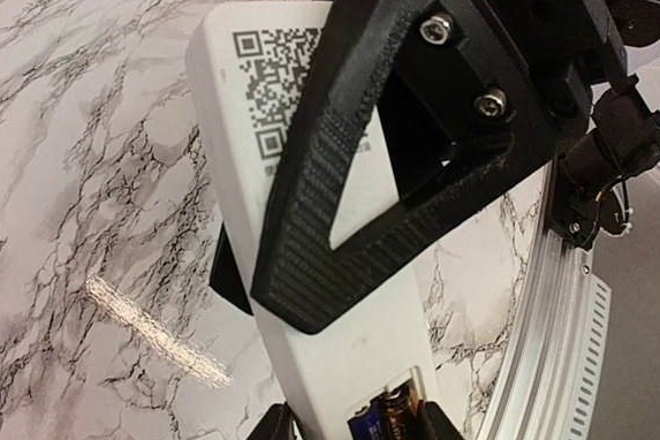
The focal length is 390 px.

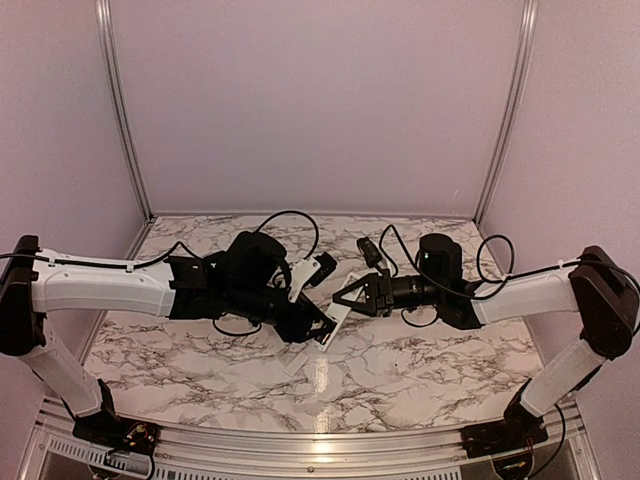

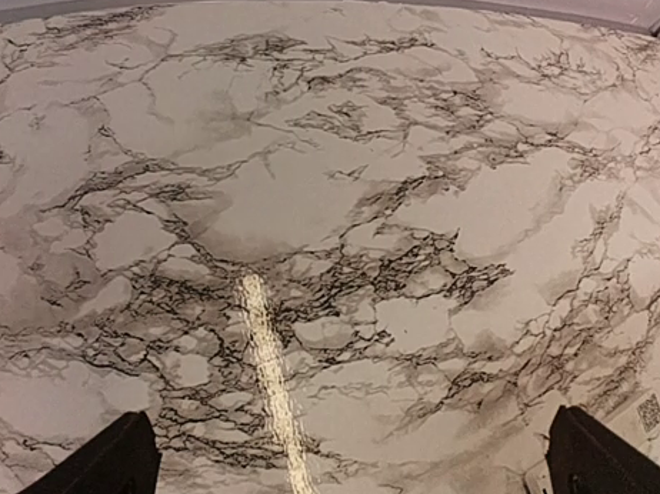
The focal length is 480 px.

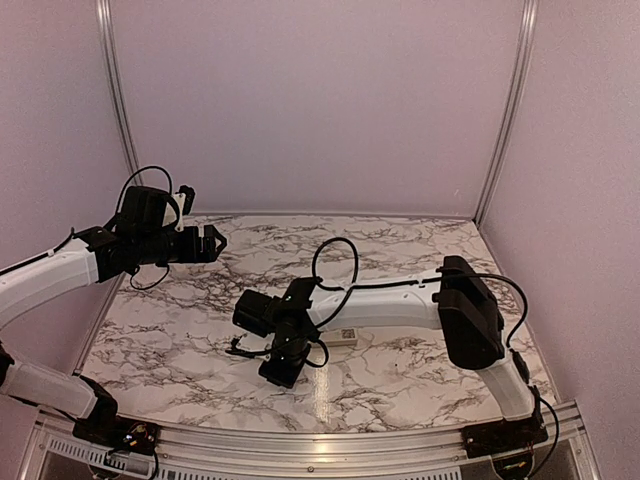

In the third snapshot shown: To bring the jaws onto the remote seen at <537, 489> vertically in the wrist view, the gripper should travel 228 mm down.
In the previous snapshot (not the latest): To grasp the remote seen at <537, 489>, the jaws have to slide right.
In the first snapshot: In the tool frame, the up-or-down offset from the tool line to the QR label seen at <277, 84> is 81 mm up.
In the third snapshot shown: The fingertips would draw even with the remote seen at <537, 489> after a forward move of 114 mm.
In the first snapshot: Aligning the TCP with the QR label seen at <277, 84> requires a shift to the left.
